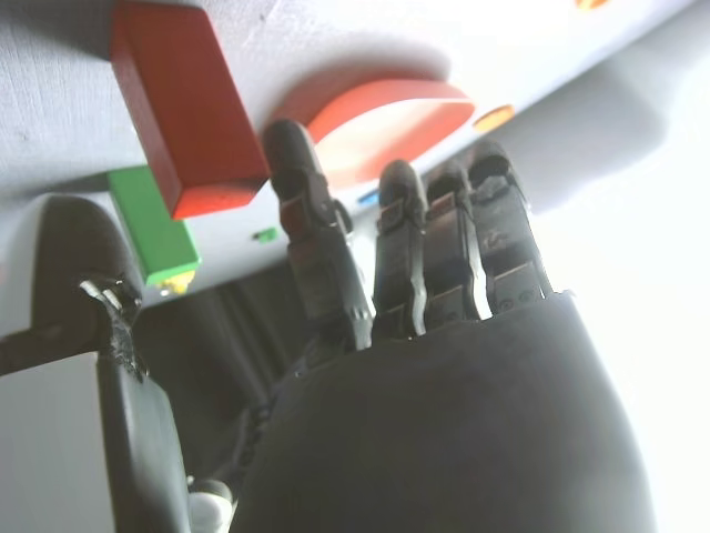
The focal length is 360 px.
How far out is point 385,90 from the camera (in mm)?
214

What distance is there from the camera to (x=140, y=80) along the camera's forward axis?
4.47 inches

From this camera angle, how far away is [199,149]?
11.6 centimetres

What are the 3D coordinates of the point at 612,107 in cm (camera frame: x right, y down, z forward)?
(27.4, -20.8, 42.6)

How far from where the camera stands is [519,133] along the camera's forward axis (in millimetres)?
485

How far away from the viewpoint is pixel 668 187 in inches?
17.12

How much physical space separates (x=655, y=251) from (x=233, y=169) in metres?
0.529

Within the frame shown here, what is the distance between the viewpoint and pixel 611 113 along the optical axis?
16.91 inches

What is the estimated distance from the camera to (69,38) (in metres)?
0.118

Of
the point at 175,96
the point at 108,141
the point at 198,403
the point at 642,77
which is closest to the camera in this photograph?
the point at 175,96

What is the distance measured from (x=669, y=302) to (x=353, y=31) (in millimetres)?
511

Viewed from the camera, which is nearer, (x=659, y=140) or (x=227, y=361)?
(x=659, y=140)

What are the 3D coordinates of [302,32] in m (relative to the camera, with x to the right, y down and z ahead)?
(-0.035, -0.113, 0.164)

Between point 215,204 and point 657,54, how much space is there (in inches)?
19.16

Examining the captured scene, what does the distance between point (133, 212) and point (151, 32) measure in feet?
0.373

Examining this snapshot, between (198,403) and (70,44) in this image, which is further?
(198,403)

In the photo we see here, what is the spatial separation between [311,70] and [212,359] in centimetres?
73.0

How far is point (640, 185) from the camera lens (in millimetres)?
447

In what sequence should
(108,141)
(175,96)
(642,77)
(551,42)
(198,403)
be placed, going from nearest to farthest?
(175,96), (108,141), (551,42), (642,77), (198,403)

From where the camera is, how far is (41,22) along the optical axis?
108 mm

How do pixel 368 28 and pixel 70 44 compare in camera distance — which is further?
pixel 368 28

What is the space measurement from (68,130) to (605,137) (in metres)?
0.513

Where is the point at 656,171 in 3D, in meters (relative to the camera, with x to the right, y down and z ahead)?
(0.332, -0.135, 0.434)
